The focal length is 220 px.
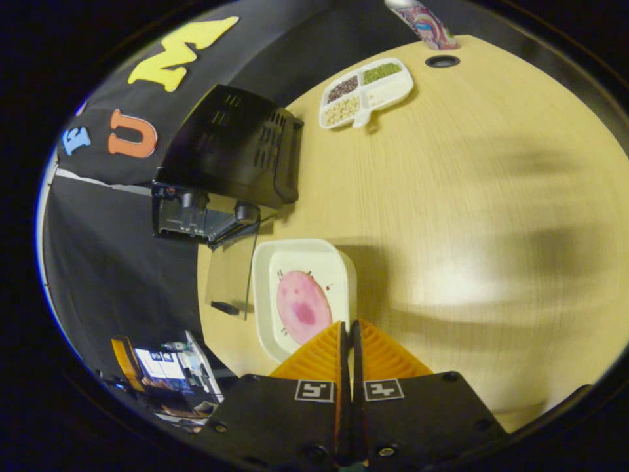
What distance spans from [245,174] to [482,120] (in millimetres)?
284

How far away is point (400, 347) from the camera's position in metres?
0.094

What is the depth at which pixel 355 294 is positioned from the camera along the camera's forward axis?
0.141 meters

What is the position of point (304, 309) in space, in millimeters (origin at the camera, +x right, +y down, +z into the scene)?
(-11, 78, 186)

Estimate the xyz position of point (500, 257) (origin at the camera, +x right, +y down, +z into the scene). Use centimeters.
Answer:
(13.7, 1.8, 11.1)

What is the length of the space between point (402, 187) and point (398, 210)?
2.7 cm

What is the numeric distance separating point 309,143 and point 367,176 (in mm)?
160

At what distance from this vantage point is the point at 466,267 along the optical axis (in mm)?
132

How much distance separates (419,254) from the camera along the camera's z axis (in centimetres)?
16.5

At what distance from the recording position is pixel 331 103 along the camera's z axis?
0.280 m

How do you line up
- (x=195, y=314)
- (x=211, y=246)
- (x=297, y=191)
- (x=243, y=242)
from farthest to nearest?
(x=195, y=314) → (x=211, y=246) → (x=243, y=242) → (x=297, y=191)

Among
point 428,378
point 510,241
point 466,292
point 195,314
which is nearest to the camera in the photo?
point 428,378

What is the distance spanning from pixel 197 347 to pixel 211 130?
118.7 centimetres

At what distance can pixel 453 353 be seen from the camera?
0.120 metres

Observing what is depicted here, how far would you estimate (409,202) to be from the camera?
0.588 ft

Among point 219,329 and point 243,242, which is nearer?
point 243,242

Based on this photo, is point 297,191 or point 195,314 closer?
point 297,191

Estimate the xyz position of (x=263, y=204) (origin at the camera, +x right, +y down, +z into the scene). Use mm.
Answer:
(-69, -47, 273)

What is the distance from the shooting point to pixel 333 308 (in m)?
0.162

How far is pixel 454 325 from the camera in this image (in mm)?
128

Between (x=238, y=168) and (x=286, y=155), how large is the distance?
9.4cm

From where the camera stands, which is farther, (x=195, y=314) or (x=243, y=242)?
(x=195, y=314)

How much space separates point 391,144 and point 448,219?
118 mm
